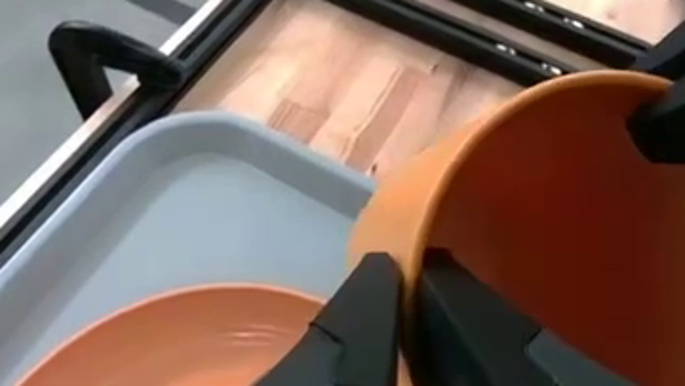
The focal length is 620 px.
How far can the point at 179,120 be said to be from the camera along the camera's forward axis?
15.82 inches

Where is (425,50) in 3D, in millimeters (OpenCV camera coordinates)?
(64, -111, 472)

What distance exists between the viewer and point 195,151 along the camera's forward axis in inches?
15.99

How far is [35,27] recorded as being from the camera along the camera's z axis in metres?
1.451

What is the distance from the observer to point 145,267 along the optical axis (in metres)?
0.371

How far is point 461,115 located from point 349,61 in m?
0.094

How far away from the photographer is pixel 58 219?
358 millimetres

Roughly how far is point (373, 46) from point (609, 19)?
190mm

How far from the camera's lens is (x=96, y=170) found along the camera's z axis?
380mm

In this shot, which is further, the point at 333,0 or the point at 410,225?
the point at 333,0

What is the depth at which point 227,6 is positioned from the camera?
0.469m

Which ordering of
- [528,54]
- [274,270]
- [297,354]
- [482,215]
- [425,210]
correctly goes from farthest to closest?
[528,54] > [274,270] > [482,215] > [425,210] > [297,354]

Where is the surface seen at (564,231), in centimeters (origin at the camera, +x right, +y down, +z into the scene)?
(5.1, 0.9, 14.1)

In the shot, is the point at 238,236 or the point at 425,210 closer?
the point at 425,210

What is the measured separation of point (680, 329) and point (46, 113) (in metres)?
1.408

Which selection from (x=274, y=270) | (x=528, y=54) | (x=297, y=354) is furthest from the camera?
(x=528, y=54)

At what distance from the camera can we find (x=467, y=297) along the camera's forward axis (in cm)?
8.4

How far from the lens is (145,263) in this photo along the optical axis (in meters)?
0.372

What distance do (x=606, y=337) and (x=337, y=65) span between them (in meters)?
0.350

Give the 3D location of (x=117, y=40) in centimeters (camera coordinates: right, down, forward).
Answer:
(-14.8, -10.1, 40.8)

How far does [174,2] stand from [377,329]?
1568 millimetres

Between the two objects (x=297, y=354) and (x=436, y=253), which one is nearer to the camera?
(x=297, y=354)

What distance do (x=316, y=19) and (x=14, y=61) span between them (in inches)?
46.41
